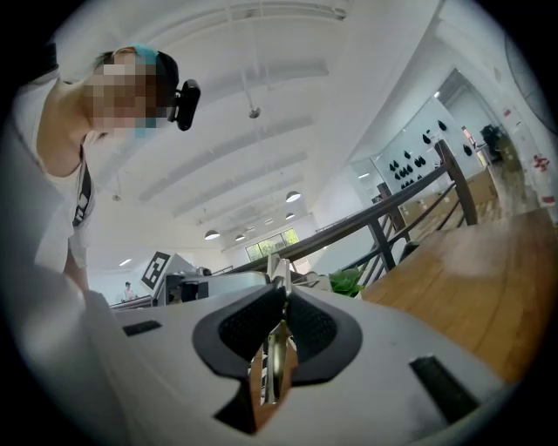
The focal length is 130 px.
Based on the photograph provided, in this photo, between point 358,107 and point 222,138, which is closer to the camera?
point 358,107

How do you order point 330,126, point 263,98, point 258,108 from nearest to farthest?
point 258,108
point 263,98
point 330,126

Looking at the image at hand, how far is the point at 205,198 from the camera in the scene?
14.118 ft

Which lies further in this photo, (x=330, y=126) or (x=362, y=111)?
(x=330, y=126)

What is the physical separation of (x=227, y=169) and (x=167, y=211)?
2798 millimetres

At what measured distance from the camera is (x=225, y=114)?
2146 mm

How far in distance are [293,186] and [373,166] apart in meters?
3.41

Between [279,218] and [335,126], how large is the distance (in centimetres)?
510.1

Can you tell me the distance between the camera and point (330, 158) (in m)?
3.40

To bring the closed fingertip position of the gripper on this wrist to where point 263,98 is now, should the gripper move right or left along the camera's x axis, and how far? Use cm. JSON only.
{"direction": "left", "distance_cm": 32.5}

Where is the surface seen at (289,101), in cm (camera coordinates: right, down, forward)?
(22.6, -267.1, 237.1)

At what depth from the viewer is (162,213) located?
3825mm

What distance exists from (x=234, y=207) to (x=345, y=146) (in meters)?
4.85

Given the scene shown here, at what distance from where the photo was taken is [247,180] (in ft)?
14.69

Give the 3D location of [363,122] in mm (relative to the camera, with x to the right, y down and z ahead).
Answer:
(1465, -1710, 1763)

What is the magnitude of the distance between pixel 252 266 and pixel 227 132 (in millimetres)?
3230

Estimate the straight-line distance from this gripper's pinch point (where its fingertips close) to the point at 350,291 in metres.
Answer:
0.32

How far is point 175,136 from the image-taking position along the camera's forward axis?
79.21 inches

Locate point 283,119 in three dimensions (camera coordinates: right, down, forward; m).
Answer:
(0.099, -2.532, 2.862)

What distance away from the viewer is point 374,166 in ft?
11.85

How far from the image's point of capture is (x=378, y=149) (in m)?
3.30

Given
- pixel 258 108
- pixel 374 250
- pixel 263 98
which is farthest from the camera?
pixel 263 98

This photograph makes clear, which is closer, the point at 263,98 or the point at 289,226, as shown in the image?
the point at 263,98

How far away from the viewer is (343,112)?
6.790 feet

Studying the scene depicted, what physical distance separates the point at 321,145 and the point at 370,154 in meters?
1.73

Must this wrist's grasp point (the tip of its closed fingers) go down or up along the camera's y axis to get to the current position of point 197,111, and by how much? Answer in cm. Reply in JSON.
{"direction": "up", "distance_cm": 205.4}

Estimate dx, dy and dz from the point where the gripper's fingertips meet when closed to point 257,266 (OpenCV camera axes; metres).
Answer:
(-0.102, 0.177, 0.512)
